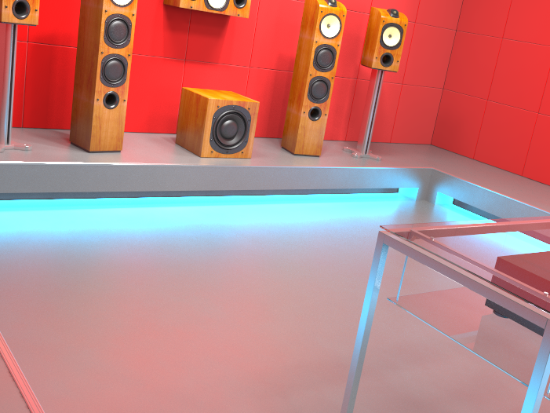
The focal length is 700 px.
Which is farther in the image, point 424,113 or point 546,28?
point 424,113

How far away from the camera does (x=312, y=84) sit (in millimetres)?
4595

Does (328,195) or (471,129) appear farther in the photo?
(471,129)

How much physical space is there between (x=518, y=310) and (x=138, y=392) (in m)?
1.20

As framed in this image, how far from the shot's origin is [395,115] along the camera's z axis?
580 cm

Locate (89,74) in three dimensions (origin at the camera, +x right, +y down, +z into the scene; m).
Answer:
(-1.00, -0.71, 3.79)

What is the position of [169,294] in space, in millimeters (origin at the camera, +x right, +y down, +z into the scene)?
(-431, 356, 2854)

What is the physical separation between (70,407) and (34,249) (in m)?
1.23

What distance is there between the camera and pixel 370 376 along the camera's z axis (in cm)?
245

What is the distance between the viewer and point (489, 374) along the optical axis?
8.54ft

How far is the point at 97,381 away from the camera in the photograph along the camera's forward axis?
216 centimetres

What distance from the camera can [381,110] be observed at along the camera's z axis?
5702mm

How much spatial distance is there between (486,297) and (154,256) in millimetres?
1986

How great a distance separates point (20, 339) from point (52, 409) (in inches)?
16.7

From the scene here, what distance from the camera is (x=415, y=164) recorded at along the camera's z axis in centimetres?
512

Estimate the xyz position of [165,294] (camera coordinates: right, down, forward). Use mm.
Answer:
(-444, 358, 2841)

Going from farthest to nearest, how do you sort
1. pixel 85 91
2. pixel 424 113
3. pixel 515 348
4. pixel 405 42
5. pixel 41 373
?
pixel 424 113 → pixel 405 42 → pixel 85 91 → pixel 41 373 → pixel 515 348

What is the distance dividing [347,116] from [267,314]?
3.01 metres

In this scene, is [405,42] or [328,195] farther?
[405,42]

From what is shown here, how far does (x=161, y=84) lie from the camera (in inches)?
180

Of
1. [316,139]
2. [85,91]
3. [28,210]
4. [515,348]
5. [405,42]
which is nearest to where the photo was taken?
[515,348]

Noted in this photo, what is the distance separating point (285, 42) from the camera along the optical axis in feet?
16.3

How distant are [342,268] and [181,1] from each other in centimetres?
194
